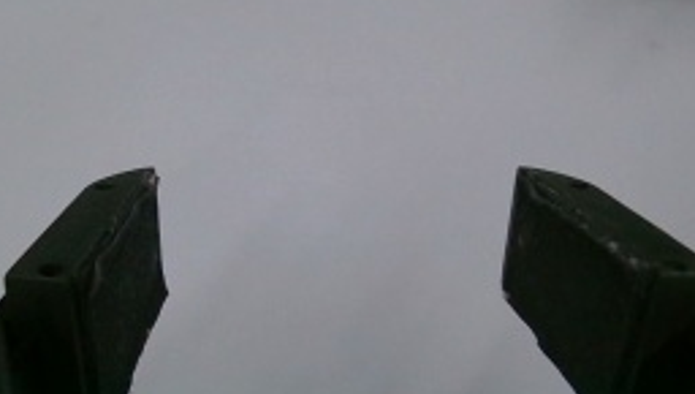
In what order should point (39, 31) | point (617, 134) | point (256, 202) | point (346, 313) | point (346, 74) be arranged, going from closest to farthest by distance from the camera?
point (346, 313), point (256, 202), point (617, 134), point (346, 74), point (39, 31)

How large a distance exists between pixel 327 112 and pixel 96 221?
7.07 inches

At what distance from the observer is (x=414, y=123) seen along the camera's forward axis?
0.253 metres

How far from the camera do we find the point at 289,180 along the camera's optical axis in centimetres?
23.4

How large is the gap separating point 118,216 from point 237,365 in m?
0.114

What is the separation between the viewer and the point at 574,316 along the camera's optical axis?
0.294 feet

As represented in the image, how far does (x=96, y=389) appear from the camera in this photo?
0.075m

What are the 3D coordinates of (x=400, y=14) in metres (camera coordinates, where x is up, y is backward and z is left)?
(0.090, -0.298, -0.025)

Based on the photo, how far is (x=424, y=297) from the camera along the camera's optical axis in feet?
0.668

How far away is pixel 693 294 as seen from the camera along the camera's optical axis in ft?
0.249

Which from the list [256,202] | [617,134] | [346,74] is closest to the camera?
[256,202]

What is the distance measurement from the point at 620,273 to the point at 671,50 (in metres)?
0.245

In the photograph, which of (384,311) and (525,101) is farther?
(525,101)

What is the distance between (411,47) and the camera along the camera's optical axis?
28.3 cm

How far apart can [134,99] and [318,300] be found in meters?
0.133

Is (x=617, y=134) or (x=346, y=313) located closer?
(x=346, y=313)

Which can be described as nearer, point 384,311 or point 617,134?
point 384,311

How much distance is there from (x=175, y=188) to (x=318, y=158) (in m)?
0.059

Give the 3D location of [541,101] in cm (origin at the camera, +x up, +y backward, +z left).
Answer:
(4.1, -26.2, -8.3)

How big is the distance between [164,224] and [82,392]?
154 mm

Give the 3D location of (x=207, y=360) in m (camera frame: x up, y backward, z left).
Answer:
(-0.054, -0.189, 0.046)

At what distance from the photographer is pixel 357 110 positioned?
10.14 inches

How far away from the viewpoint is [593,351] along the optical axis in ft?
0.280
